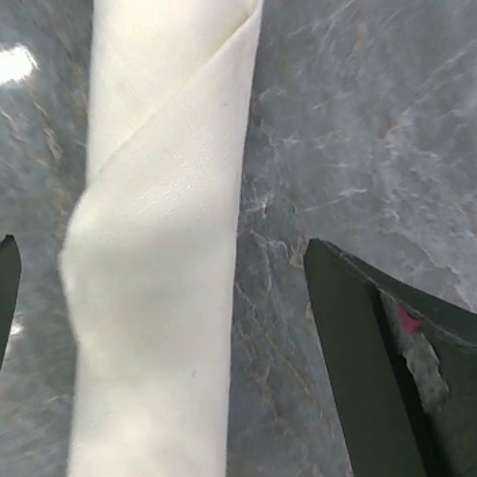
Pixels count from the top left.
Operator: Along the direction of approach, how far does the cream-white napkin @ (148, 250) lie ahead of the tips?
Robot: Around 0.6 inches forward.
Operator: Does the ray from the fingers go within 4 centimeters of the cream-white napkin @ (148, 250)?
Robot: yes
